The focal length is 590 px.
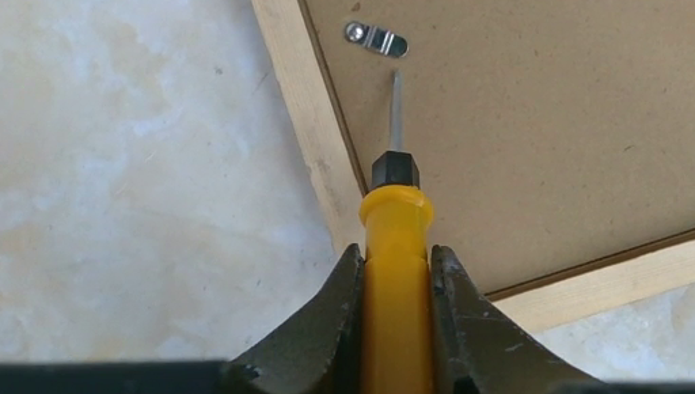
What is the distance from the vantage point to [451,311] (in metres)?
0.10

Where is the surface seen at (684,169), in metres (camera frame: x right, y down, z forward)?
(0.117, -0.010, 0.192)

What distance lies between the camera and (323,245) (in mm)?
220

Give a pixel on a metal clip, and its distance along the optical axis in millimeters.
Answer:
(376, 38), 201 millimeters

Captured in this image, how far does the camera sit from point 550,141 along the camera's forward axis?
0.20 metres

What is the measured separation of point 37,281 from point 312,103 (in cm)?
13.0

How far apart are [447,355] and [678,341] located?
16.3cm

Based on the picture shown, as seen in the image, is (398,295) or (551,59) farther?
(551,59)

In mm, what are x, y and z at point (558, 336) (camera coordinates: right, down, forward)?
(79, 52, 214)

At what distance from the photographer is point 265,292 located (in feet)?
0.74

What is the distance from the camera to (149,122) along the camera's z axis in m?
0.22

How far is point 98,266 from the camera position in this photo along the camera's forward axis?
0.762ft

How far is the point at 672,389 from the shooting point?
0.108 feet

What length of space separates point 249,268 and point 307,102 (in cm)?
6.8

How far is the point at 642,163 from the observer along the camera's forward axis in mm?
194

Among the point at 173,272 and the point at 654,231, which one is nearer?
the point at 654,231

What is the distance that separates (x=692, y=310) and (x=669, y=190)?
4.9 centimetres

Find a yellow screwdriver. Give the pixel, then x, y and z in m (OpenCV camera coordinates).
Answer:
(397, 215), at (0.012, 0.004, 0.142)

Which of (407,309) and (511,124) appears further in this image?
(511,124)
